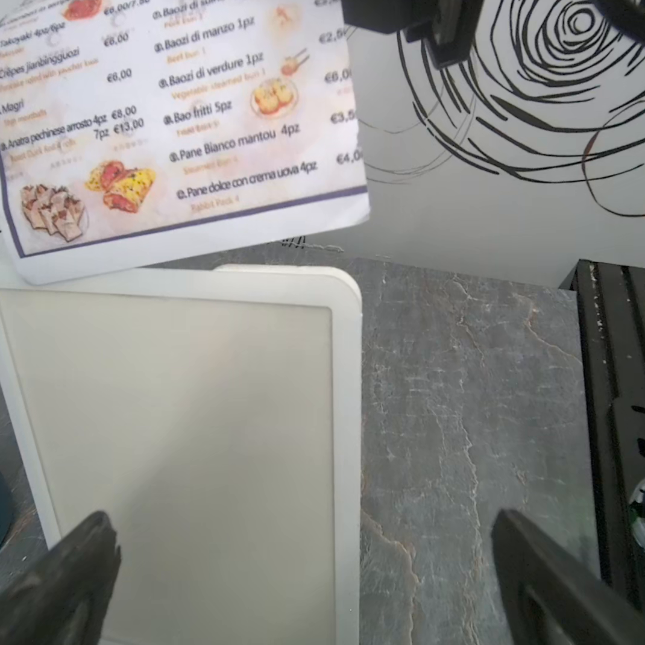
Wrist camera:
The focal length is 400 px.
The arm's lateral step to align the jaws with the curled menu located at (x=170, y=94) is 0.04 meters to the left.
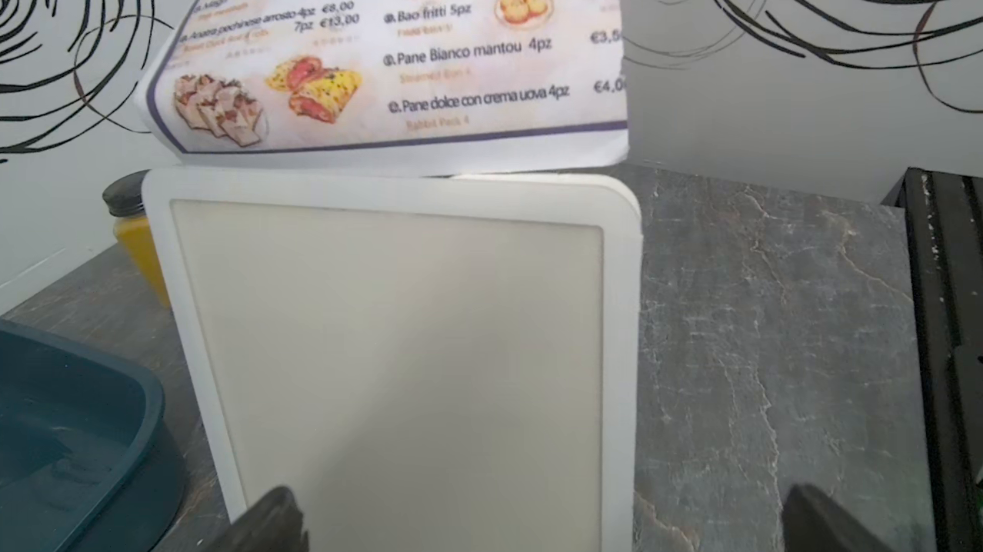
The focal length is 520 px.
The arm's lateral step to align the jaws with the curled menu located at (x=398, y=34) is 0.04 meters to the left.
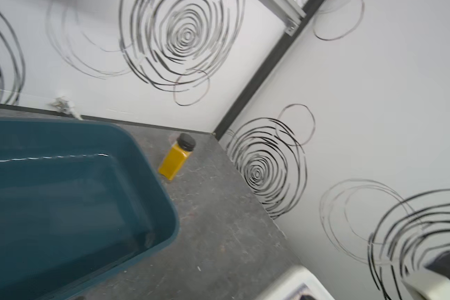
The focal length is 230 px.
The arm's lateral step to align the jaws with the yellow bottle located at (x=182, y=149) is 0.02 meters to the left.
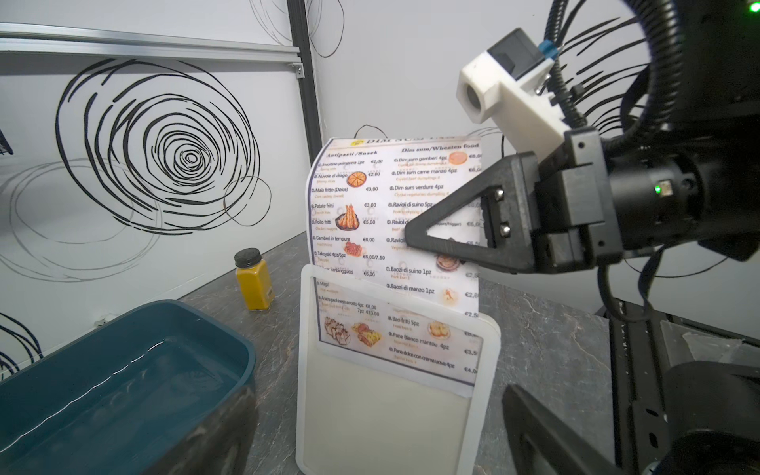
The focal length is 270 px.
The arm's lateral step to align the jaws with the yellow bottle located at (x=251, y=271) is 0.22 meters to the left.
